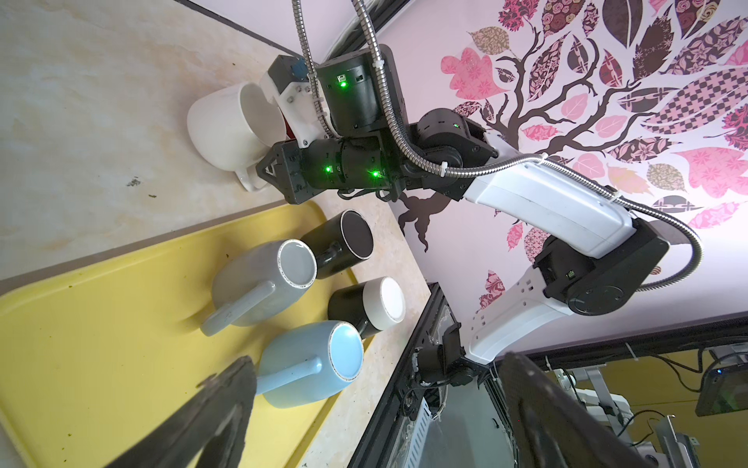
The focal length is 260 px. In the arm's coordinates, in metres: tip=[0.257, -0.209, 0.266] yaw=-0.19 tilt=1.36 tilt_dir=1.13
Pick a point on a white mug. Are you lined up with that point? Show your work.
White mug: at (226, 129)
Going straight down, the gripper lands at: (136, 440)
Gap right in the image: about -0.079 m, ignoring height (the point only appears right of the landing spot because of the viewpoint)
Gap up in the image: about 0.268 m
Image right, in the arm's axes = (cos(yaw), sin(yaw)) = (cos(-0.19), sin(-0.19)) = (0.982, -0.189)
Image up, in the arm's axes = (-sin(yaw), cos(yaw)) = (0.189, 0.982)
Move = gap right * image right + gap up * image up = -0.079 * (0.982, -0.189) + 0.268 * (0.189, 0.982) = (-0.027, 0.278) m
Target = tip + move = (0.257, -0.209) + (-0.027, 0.278) = (0.230, 0.069) m
Length of the move = sqrt((-0.027)^2 + 0.278^2) = 0.279 m
Lined up (within 0.02 m)? 0.279 >= 0.02, so no
